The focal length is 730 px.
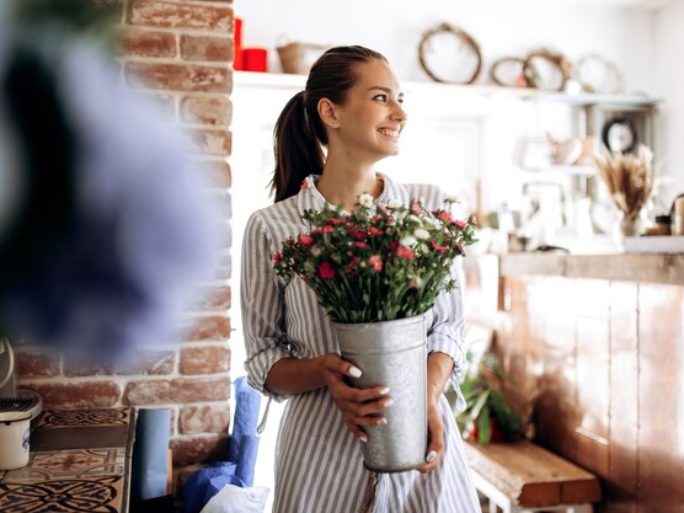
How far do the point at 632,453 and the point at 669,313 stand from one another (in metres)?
0.55

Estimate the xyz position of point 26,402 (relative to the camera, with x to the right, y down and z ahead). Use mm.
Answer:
(-585, 271, 1354)

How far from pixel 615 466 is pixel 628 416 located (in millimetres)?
212

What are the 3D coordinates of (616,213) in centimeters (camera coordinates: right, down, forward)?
(176, -28, 464)

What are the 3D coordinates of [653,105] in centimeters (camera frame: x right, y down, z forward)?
(206, -100, 478)

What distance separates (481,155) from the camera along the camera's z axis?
4684mm

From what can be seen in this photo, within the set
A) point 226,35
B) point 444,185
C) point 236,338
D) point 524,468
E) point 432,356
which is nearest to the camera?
point 432,356

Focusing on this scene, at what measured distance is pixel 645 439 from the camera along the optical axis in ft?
8.25

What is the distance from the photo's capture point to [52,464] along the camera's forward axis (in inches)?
45.3

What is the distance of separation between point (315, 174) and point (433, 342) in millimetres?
376

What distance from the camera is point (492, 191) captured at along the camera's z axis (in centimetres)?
461

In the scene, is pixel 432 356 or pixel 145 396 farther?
pixel 145 396

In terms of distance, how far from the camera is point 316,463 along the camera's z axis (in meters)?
1.07

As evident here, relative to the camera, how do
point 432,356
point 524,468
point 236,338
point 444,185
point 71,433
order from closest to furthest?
point 432,356
point 71,433
point 524,468
point 236,338
point 444,185

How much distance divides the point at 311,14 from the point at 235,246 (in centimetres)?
144

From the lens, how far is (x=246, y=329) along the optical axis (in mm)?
1163

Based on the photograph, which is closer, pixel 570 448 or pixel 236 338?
pixel 570 448

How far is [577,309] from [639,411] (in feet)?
1.80

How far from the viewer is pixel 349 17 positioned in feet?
14.2

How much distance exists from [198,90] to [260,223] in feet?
2.03

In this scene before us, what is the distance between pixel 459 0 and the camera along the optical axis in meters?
4.51

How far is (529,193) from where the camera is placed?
15.2 feet

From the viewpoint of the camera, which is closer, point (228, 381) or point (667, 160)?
point (228, 381)
